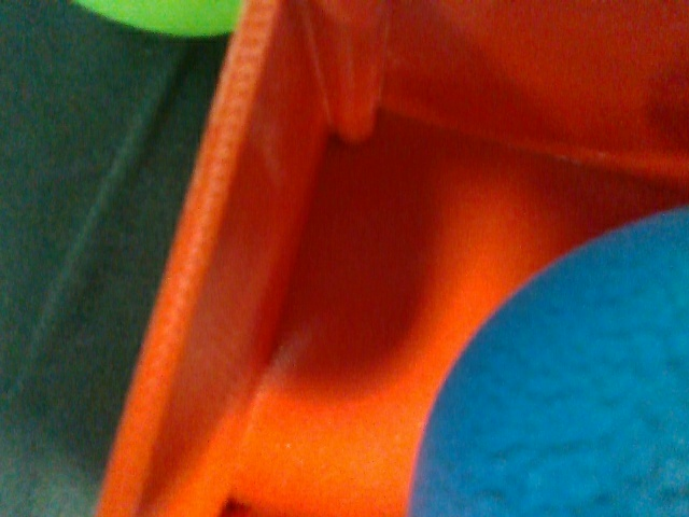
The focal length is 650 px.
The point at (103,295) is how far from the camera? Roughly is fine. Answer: 0.14 m
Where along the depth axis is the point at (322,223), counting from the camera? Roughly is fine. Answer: 0.14 m
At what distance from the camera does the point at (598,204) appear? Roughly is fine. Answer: 0.14 m
